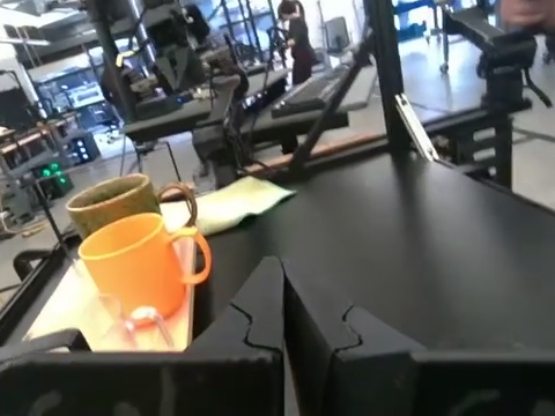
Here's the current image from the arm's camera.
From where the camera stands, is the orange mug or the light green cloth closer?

Should be the orange mug.

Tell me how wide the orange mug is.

Something like 101 millimeters.

